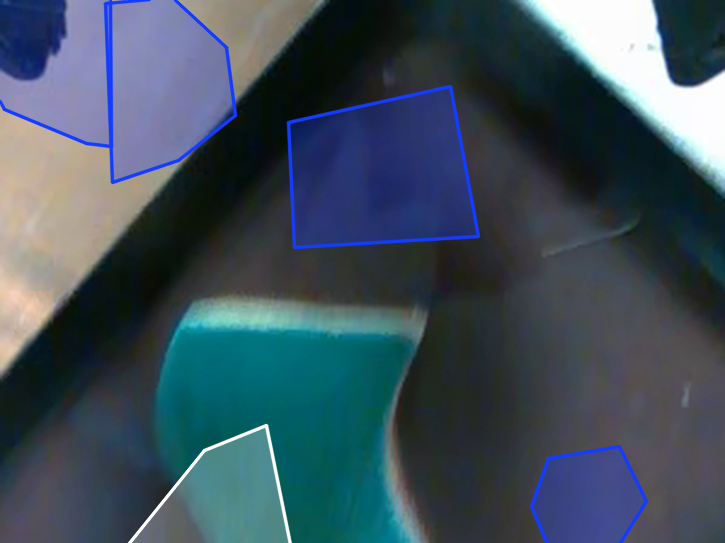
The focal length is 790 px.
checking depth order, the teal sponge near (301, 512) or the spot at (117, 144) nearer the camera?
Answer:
The teal sponge near (301, 512), I think.
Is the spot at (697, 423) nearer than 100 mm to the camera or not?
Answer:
No.
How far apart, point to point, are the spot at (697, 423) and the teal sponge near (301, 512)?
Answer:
Looks like 113 mm.
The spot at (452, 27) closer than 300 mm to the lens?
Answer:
Yes.
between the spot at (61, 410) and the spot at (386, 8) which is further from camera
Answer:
The spot at (61, 410) is deeper.
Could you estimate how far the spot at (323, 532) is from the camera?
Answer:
It's 209 mm away.
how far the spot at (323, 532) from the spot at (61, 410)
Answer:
About 99 mm apart.
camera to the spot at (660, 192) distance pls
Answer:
Its depth is about 215 mm.
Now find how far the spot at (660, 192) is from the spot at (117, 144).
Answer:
It's about 163 mm.
